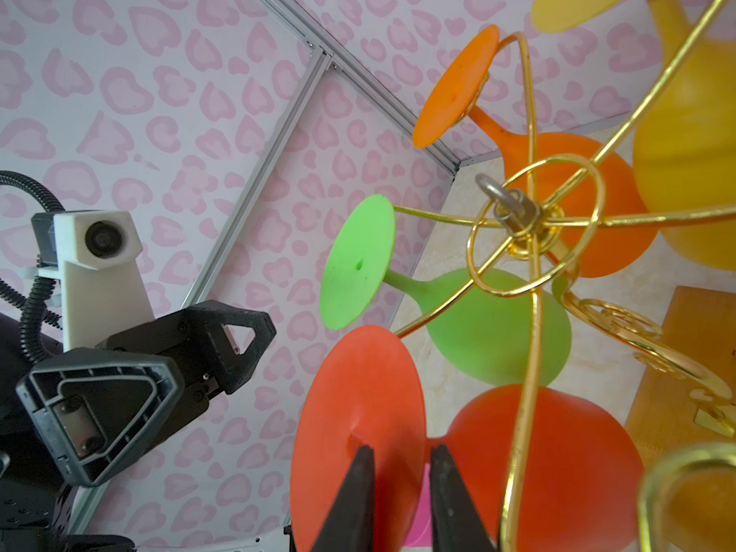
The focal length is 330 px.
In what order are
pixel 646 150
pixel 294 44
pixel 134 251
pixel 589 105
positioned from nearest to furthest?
pixel 646 150
pixel 134 251
pixel 589 105
pixel 294 44

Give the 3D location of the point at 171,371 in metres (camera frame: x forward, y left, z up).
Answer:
(0.163, 0.091, -0.042)

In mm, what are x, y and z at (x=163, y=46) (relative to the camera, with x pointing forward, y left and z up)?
(621, 358, 382)

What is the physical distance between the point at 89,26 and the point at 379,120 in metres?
0.526

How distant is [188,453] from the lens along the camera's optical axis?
715 mm

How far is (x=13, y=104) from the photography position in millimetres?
563

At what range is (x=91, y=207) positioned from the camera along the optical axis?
2.003 ft

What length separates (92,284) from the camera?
219 millimetres

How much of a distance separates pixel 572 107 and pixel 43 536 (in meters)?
0.819

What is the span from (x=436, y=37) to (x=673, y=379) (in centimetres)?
58.3

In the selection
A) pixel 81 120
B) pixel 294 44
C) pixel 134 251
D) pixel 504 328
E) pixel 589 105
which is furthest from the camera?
pixel 294 44

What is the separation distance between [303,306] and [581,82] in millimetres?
665

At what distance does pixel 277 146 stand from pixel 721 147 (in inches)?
26.73

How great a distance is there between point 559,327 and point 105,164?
737 millimetres

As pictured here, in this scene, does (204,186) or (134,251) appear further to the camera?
(204,186)

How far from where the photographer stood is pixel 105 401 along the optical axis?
0.605 feet

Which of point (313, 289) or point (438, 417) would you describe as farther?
point (313, 289)

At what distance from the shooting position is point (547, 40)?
1.517ft

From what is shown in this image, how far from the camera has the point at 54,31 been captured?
570 millimetres

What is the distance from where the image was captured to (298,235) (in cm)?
75.2

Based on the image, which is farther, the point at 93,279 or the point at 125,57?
the point at 125,57

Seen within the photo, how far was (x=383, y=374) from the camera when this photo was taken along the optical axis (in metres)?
0.107

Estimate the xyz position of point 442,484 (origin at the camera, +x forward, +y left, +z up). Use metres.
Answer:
(0.075, -0.018, -0.046)
